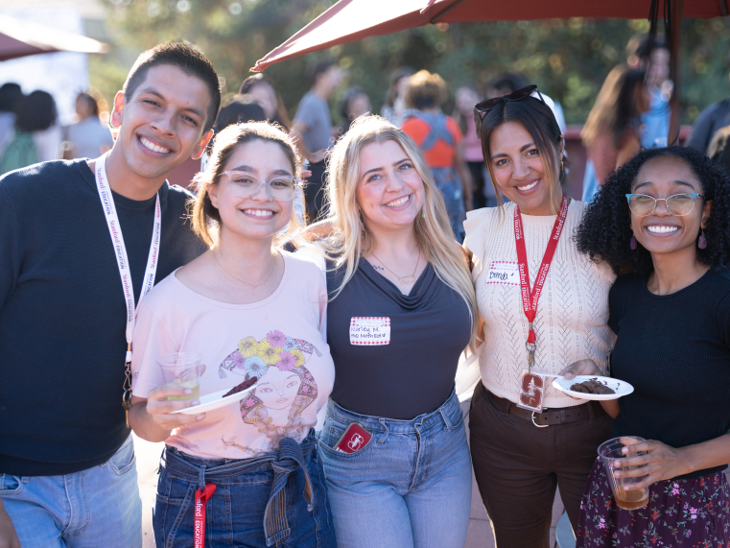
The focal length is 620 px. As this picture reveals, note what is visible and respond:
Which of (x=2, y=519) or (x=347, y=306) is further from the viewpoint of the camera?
(x=347, y=306)

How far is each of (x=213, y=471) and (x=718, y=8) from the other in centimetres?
351

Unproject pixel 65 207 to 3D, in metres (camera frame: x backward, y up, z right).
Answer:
(-2.13, 0.23, -1.03)

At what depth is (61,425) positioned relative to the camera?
2.16 metres

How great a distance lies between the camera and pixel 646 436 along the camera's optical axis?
7.53ft

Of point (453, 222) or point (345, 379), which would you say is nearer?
point (345, 379)

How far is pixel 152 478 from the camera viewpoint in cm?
416

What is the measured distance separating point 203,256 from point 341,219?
2.36 ft

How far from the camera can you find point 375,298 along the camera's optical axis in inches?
101

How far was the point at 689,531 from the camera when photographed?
2.14 meters

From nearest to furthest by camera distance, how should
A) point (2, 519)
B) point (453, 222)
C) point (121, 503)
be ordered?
point (2, 519) → point (121, 503) → point (453, 222)

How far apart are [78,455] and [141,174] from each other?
1.03 metres

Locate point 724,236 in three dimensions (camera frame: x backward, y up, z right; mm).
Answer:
(-2237, 137, 1316)

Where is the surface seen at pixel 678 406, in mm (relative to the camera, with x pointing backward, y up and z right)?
(-2217, -480, 1137)

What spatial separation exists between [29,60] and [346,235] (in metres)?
21.0

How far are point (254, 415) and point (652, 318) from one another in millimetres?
1511

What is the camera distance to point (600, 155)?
4.78 m

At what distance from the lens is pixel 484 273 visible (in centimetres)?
280

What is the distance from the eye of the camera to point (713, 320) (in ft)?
7.02

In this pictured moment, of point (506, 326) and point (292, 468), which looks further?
point (506, 326)

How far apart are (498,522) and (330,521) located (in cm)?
86

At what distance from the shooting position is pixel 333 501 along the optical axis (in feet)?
8.23

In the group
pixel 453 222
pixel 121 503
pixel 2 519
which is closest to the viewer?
pixel 2 519
